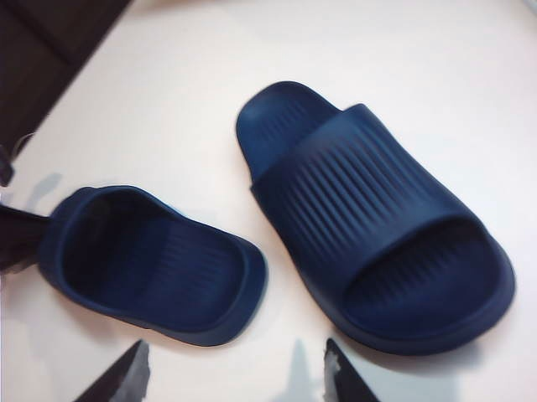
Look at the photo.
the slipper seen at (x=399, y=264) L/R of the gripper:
right
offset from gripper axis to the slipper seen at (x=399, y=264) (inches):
right 3.3 / down 3.0
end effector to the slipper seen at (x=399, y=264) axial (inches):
4.7
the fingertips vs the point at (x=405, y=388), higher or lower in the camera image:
higher
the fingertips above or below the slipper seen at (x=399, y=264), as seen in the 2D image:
below
